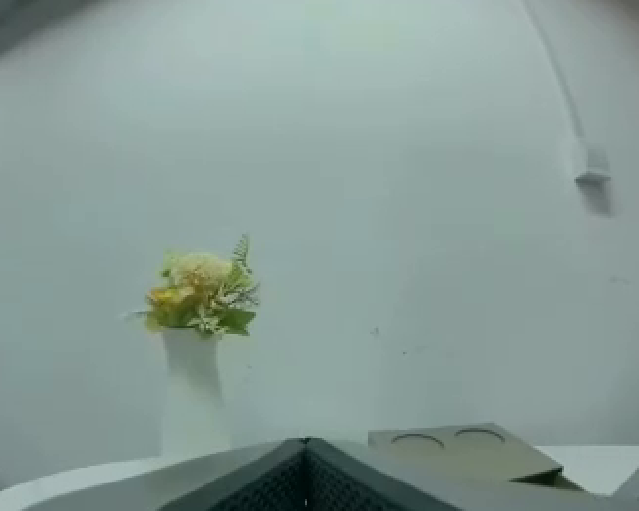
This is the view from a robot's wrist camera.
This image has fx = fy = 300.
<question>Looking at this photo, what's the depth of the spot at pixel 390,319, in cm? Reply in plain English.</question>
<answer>The spot at pixel 390,319 appears at a camera distance of 54.0 cm.</answer>
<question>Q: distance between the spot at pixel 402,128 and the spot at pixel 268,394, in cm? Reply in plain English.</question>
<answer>The distance from the spot at pixel 402,128 to the spot at pixel 268,394 is 61.0 cm.</answer>
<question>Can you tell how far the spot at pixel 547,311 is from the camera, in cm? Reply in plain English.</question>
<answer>The spot at pixel 547,311 is at a depth of 51.9 cm.</answer>
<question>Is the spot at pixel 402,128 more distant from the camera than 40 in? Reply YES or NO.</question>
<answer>NO.</answer>
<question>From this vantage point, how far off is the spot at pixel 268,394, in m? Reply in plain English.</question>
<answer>Looking through the camera, the spot at pixel 268,394 is about 0.526 m away.</answer>
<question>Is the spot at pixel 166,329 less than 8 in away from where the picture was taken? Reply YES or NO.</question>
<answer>NO.</answer>
